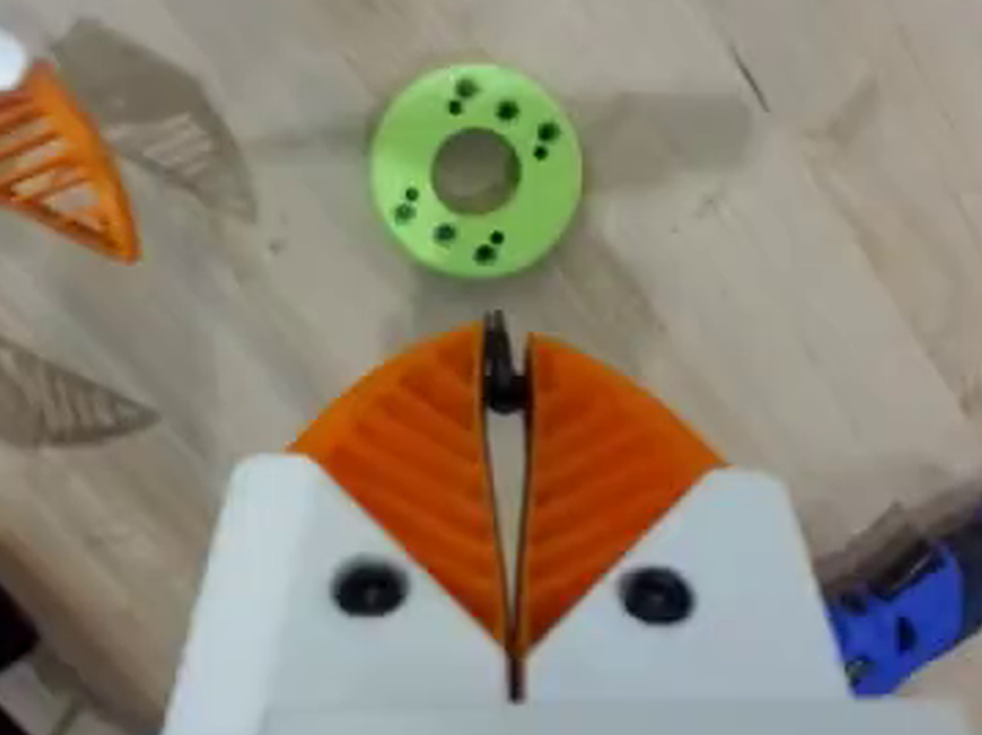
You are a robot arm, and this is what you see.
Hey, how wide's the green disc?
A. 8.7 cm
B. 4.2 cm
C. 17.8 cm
A.
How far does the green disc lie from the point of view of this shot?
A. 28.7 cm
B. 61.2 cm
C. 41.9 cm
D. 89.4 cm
C.
